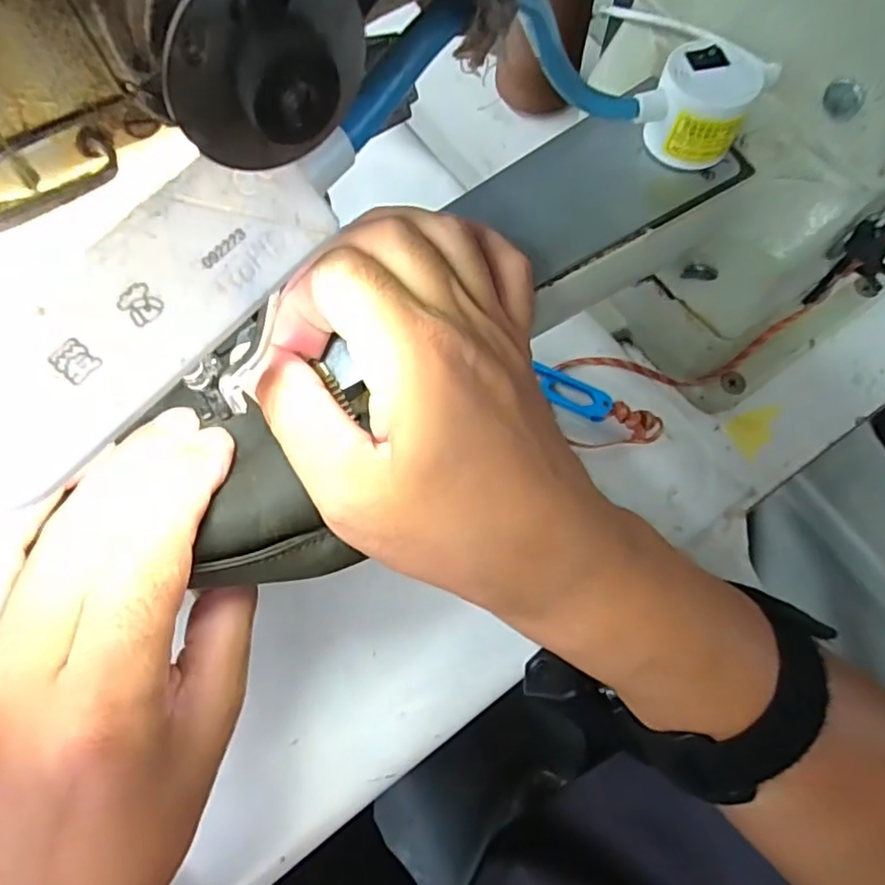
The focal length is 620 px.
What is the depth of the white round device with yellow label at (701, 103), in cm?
24.3
